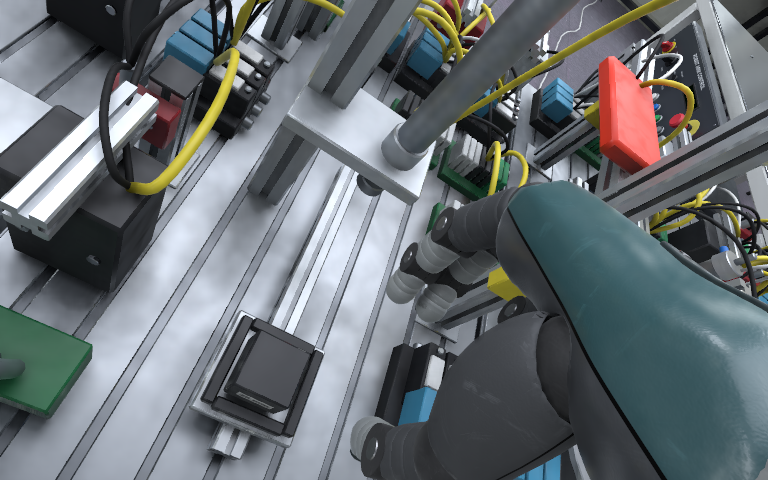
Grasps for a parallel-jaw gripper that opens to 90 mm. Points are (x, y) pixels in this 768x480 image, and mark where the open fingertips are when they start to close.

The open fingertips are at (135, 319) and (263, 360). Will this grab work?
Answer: No

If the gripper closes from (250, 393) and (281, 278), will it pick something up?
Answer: No

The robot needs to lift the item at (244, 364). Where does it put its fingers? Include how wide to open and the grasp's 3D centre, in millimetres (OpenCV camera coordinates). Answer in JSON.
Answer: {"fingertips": [[193, 359], [315, 410]], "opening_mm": 90, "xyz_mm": [-85, 98, 307]}

